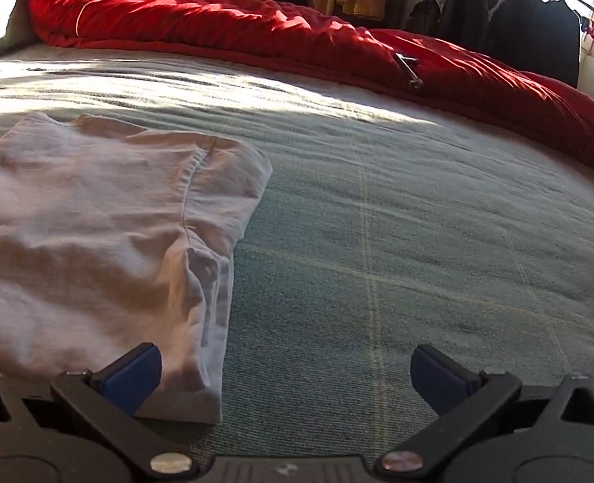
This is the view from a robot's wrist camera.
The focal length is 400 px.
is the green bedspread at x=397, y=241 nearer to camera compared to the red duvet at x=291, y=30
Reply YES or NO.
YES
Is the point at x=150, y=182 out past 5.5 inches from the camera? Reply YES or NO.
YES
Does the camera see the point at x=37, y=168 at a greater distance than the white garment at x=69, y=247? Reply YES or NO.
YES
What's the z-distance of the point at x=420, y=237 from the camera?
About 0.329 metres from the camera.
